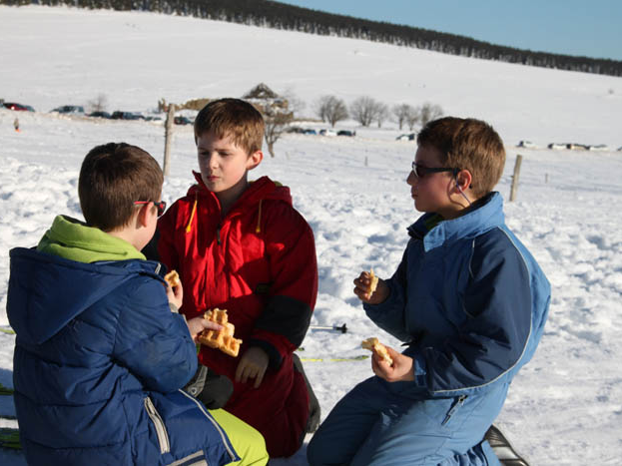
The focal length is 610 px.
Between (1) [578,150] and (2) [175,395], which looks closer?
(2) [175,395]

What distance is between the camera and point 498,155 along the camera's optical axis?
2.29 meters

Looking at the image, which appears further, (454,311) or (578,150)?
(578,150)

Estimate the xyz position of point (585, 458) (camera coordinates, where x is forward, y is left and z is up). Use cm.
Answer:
(276, -123, -101)

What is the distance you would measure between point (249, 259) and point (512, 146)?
41986mm

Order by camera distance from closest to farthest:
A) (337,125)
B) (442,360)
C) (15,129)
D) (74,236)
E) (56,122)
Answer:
(74,236) < (442,360) < (15,129) < (56,122) < (337,125)

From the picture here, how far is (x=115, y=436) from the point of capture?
1780mm

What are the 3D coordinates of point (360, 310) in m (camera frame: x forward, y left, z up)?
(4.64, -0.38, -0.59)

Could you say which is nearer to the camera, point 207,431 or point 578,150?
point 207,431

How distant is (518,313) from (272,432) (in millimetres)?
1205

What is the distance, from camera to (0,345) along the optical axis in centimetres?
362

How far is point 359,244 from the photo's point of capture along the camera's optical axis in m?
6.43

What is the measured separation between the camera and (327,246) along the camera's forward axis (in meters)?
6.29

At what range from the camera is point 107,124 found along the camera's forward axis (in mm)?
30669

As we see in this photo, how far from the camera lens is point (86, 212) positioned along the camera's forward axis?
74.5 inches

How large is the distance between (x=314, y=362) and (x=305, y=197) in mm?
6167

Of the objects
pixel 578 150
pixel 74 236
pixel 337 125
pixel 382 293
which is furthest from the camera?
pixel 337 125

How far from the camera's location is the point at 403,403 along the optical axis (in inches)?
93.9

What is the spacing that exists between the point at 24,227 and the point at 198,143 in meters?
4.32

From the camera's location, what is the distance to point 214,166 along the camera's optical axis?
2641 millimetres

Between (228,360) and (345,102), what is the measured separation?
60.4 meters

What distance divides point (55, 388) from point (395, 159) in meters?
28.5

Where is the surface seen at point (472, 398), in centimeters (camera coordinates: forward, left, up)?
(228, -60, -62)
